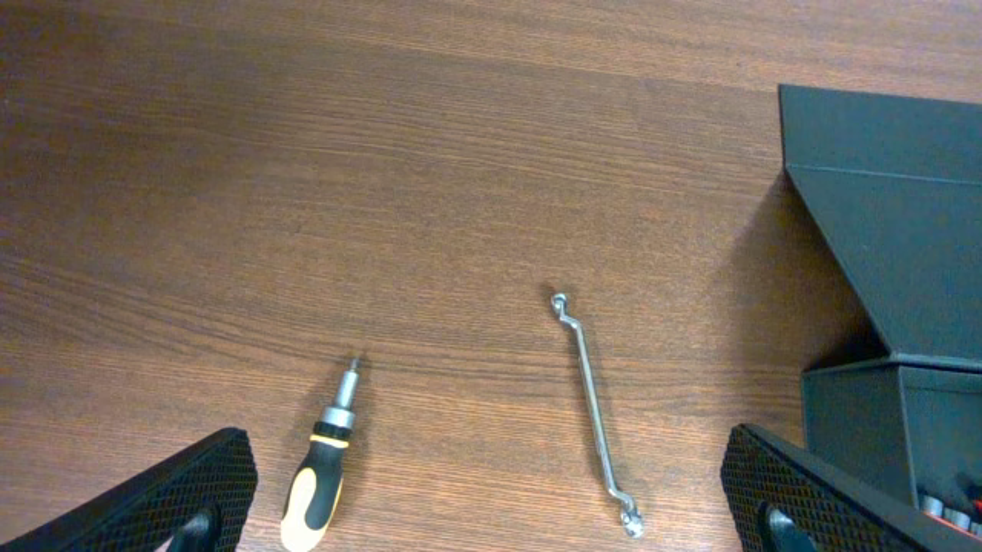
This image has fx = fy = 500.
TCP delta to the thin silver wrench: 9 centimeters to the right, 20 centimeters down, 14 centimeters forward
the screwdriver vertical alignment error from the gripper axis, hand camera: 17 centimeters down
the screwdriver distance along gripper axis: 14 centimeters
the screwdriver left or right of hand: left
